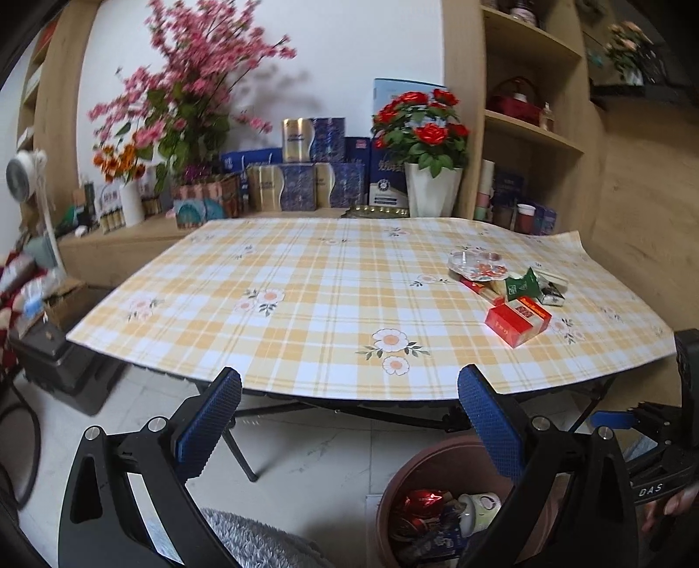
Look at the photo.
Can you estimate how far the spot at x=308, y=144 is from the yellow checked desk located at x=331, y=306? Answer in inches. ~27.5 in
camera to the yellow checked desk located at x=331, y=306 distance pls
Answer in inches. I'd say 13.6 in.
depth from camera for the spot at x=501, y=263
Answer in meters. 0.435 m.
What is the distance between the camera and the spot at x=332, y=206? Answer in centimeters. Its depth is about 93.4 cm.
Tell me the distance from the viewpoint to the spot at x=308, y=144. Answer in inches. 31.8 in.
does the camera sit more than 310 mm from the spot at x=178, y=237 yes
